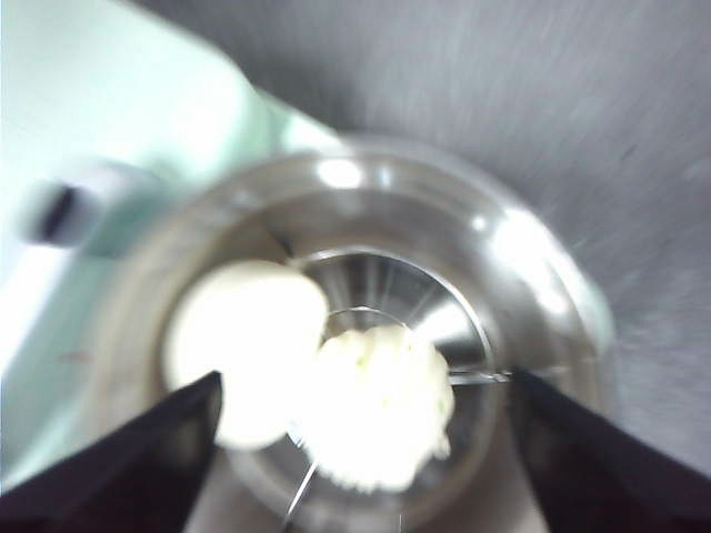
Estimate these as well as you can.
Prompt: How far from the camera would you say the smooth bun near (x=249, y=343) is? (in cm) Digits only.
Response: 15.8

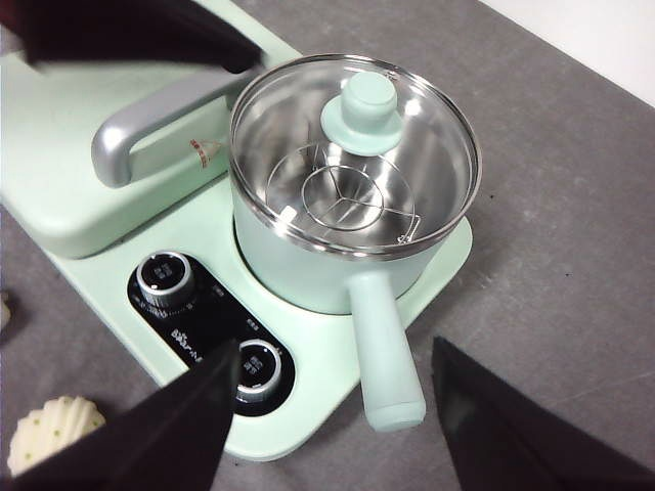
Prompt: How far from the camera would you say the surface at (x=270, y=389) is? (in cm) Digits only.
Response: 27.3

